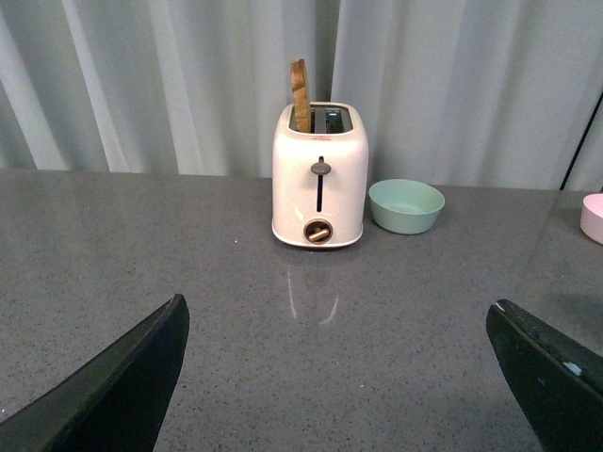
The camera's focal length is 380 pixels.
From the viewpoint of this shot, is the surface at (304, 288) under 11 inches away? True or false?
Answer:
False
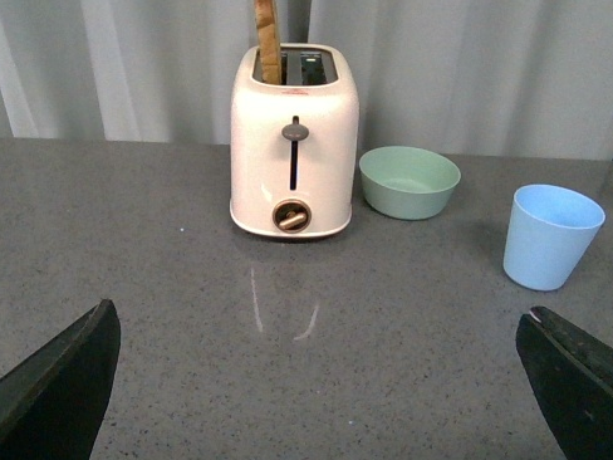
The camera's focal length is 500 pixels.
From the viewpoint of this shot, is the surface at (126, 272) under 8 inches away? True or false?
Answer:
False
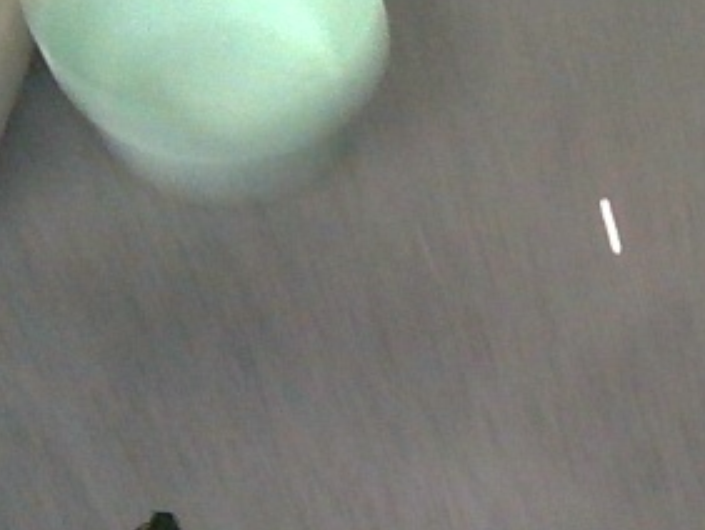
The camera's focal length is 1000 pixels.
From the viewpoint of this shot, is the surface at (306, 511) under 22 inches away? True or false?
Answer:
True
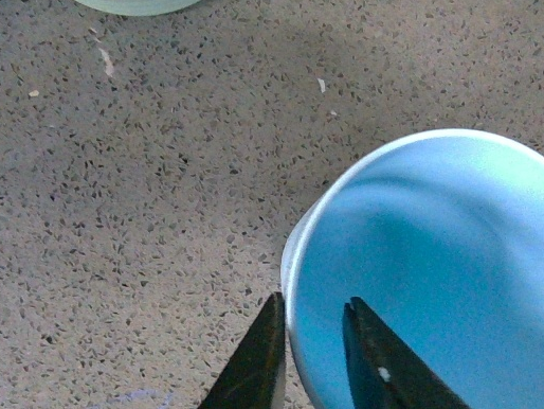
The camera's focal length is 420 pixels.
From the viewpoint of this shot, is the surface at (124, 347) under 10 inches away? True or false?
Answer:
True
